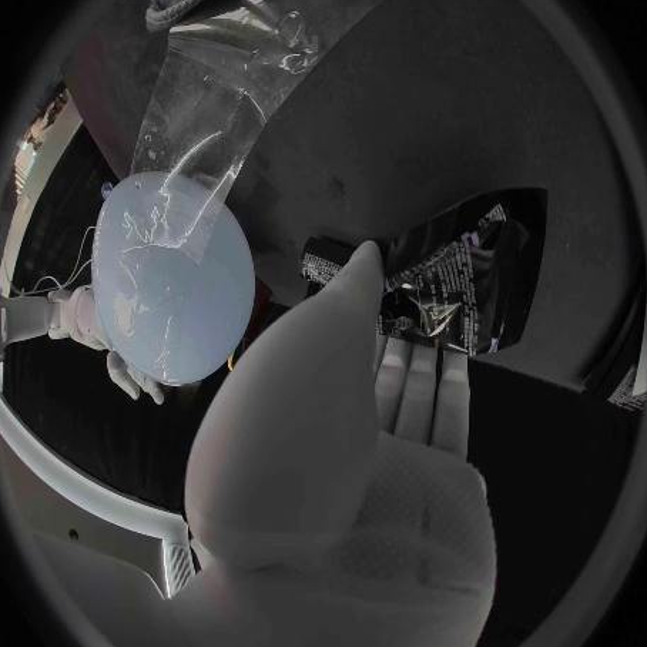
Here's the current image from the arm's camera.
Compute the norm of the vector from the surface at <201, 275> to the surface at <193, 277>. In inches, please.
0.3

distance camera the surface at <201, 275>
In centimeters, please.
13.7

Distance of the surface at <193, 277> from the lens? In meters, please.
0.132

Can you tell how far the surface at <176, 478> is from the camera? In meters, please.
1.062

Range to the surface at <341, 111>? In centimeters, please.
6.0

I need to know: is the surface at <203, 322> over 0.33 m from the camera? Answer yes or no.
no

